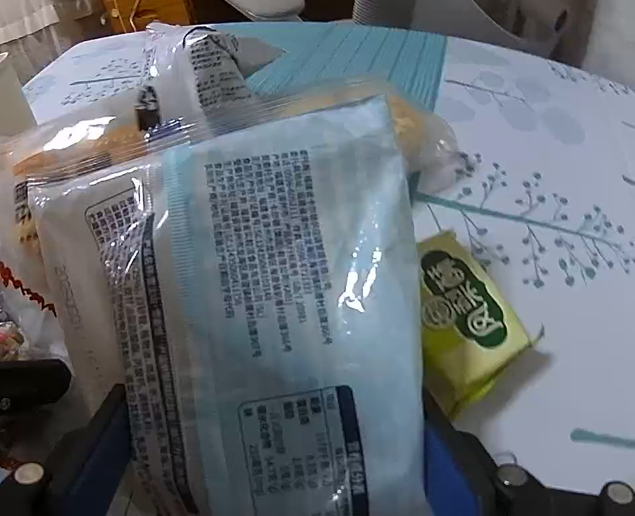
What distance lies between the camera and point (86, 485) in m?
0.07

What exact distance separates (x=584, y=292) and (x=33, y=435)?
24.6 cm

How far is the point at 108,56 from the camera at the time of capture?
1.163 feet

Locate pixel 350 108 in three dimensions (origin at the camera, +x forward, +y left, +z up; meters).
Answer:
(0.114, -0.010, 0.043)

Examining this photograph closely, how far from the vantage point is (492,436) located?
0.13 m

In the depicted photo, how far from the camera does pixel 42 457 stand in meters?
0.12

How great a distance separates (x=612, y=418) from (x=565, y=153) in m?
0.16

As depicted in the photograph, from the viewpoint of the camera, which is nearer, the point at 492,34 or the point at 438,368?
the point at 438,368

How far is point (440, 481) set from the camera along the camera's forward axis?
85 mm

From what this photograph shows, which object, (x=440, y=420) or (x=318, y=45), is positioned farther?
(x=318, y=45)

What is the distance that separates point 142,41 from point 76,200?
1.152ft

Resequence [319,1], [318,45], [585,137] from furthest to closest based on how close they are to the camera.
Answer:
[319,1] > [318,45] > [585,137]

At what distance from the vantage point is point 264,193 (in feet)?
0.35

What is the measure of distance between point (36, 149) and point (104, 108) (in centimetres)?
3.5

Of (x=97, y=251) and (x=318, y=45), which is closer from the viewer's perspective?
(x=97, y=251)

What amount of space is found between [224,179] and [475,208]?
0.437 ft

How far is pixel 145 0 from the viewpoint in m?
0.98

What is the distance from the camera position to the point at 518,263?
0.564ft

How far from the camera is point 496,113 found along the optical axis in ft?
0.79

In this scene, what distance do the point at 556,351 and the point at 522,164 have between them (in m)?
0.11

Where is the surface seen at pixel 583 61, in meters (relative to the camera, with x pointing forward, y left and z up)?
(0.320, -0.275, 0.200)

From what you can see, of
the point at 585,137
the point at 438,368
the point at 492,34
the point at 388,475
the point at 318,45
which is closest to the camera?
the point at 388,475

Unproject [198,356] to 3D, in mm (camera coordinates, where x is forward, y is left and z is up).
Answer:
(100, 30, -25)
